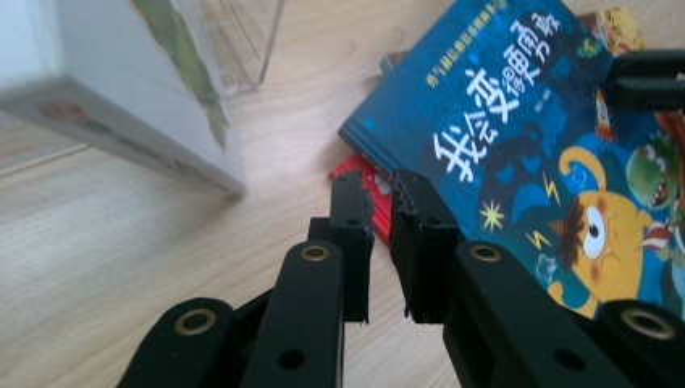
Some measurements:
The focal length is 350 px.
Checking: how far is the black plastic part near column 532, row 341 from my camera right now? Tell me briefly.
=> Estimated at 2.4 in.
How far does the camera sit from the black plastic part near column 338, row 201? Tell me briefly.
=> 4.4 in, roughly.
